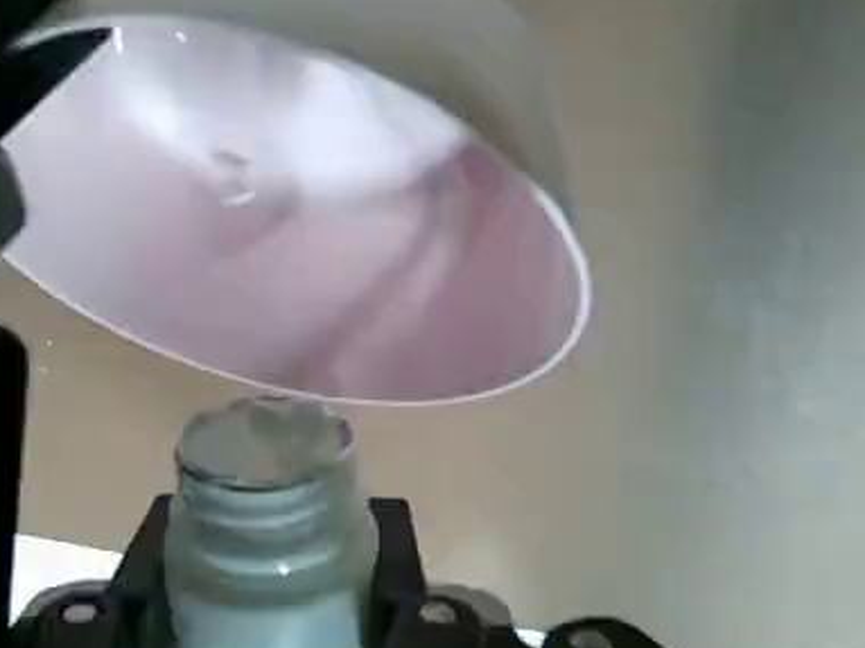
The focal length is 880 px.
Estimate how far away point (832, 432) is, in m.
0.405
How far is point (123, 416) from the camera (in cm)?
52.3
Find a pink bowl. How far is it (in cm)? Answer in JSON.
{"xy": [294, 213], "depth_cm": 20.7}
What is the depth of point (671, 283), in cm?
38.0
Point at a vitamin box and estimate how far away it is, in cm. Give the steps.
Position in the image: (260, 570)
Endpoints: (168, 591), (367, 591)
Apparent span = 367 - 168 = 199 px
Real span ≈ 2.7 cm
Distance = focal length * real span / apparent span = 880 * 2.7 / 199 = 11.9 cm
